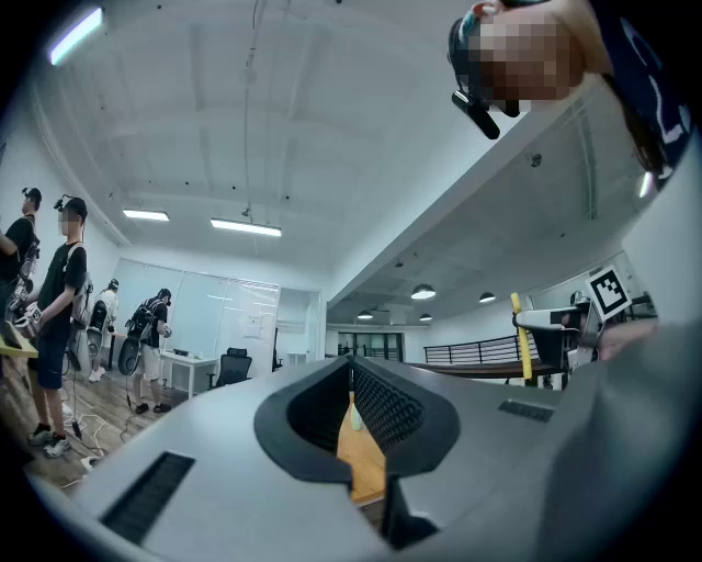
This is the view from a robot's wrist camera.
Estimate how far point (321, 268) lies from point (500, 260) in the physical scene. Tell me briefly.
Close to 5.29 meters.
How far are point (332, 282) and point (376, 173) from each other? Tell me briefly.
Estimated: 2.50 meters.
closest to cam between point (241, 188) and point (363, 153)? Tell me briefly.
Point (363, 153).
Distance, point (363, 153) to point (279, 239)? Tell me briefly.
It's about 2.89 meters.
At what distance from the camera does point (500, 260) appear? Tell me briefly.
Somewhere near 3.99 meters.
